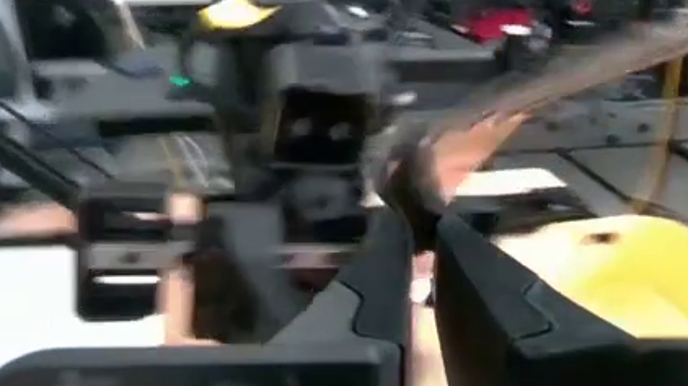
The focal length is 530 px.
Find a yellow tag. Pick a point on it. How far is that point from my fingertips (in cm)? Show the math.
Where the fingertips would meet: pixel (426, 231), depth ≈ 10.9 cm
Yellow tag: pixel (232, 13), depth ≈ 26.2 cm
Forward = object depth - fingertip depth = 26.2 - 10.9 = 15.3 cm
Right of the fingertips ≈ -8.1 cm
Down from the fingertips ≈ -8.2 cm
Total distance = √(forward² + right² + down²) = √(15.3² + (-8.1)² + (-8.2)²) = 19.2 cm
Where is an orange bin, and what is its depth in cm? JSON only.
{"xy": [638, 269], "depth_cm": 51.6}
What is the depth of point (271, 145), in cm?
23.1
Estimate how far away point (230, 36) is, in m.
0.262
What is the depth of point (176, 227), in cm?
21.3
